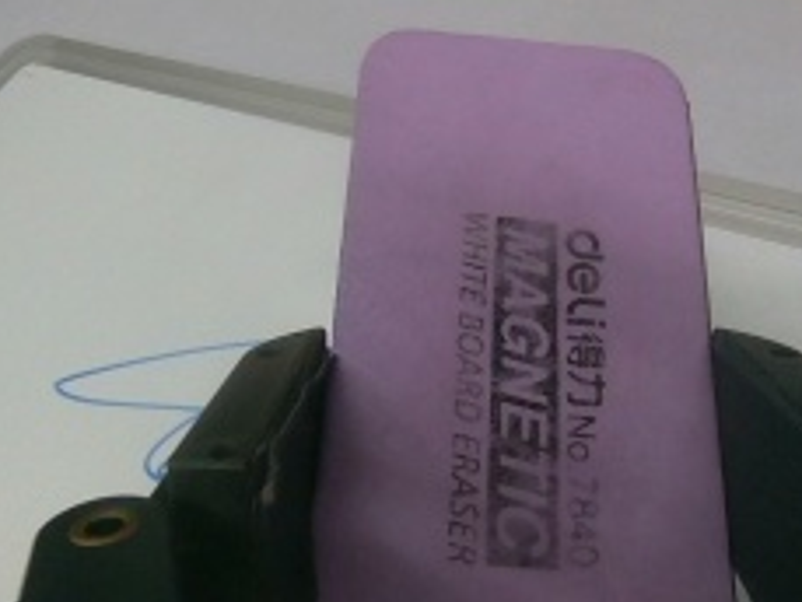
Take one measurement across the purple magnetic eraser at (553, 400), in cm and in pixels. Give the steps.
True size ~ 4.6 cm
Opposite edges: (330, 400), (709, 400)
Size in the image = 709 - 330 = 379 px
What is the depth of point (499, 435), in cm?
9.0
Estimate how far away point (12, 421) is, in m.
0.232
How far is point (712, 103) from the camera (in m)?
0.246
